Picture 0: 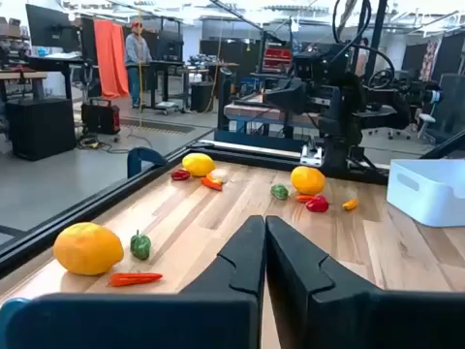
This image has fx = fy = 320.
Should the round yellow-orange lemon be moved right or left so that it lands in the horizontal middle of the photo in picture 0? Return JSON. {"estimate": "right"}
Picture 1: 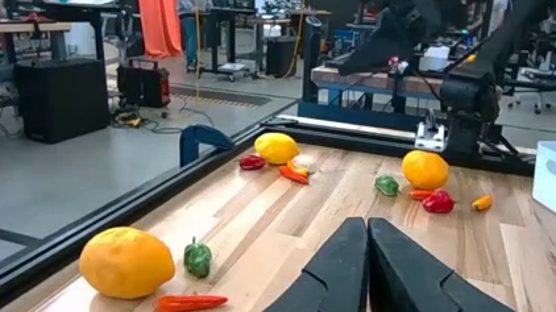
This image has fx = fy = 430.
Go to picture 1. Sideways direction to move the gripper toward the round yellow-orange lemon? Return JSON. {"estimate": "left"}
